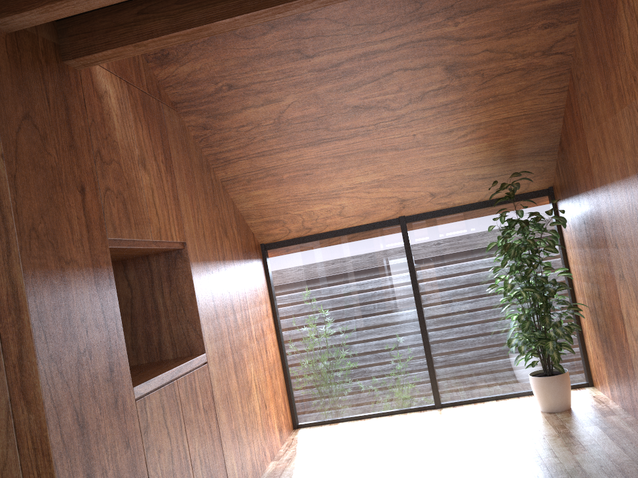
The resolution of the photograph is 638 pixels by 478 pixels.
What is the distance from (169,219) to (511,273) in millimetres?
2297

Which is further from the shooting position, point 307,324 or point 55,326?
point 307,324

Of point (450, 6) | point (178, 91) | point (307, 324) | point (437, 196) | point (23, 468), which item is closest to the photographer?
point (23, 468)

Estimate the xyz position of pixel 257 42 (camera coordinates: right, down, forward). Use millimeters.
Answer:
(-341, -1080, 3208)

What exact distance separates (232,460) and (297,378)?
4.96ft

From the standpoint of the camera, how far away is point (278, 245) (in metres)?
4.86

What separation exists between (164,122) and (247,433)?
6.55 ft

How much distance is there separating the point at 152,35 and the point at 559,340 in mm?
3693

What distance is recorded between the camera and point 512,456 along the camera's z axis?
3.32 meters

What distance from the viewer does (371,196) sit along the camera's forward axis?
444 centimetres

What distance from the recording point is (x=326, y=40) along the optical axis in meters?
3.23

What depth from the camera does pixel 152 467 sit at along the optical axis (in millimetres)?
2480

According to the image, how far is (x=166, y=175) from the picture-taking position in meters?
3.22

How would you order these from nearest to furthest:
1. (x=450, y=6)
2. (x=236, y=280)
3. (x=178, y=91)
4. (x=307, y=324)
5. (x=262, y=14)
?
1. (x=262, y=14)
2. (x=450, y=6)
3. (x=178, y=91)
4. (x=236, y=280)
5. (x=307, y=324)

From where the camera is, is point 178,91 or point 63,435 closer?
point 63,435

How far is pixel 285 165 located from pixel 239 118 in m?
0.55

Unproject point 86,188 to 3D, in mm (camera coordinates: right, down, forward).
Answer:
(-956, -208, 2392)

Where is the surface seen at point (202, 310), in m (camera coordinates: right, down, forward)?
(-0.67, 0.42, 3.36)

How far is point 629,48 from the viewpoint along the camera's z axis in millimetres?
2645

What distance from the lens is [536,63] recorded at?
346 cm

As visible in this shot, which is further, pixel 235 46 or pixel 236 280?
pixel 236 280

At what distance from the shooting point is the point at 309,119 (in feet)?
12.2

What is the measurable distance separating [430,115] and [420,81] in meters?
0.31
